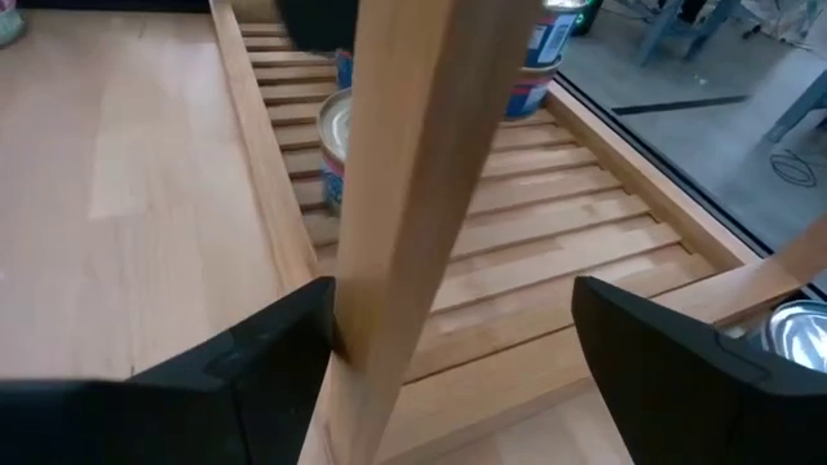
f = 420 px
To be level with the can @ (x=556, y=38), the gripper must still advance 8.6 in.
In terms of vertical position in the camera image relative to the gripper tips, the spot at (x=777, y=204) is further up.
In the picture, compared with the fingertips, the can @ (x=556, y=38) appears higher.
